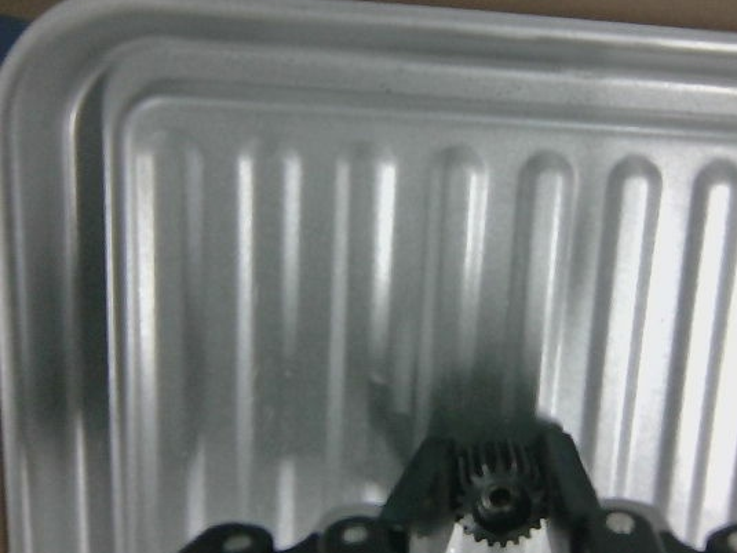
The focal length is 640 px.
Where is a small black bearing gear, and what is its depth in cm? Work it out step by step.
Position in the image: (500, 501)
Endpoints: (458, 493), (544, 493)
Span in pixels = 544 - 458 = 86 px
Actual span: about 1.9 cm
Depth = focal length * actual span / span in pixels = 640 * 1.9 / 86 = 14.1 cm
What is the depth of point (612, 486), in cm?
15.8
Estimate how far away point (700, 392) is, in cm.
15.6
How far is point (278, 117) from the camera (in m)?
0.14
